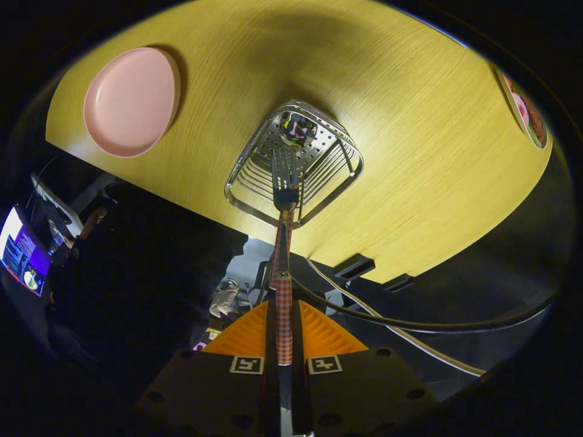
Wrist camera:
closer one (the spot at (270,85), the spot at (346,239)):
spot at (270,85)
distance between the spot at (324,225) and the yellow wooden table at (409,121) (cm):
21.0
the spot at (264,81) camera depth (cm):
15.7
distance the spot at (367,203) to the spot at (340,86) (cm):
17.6
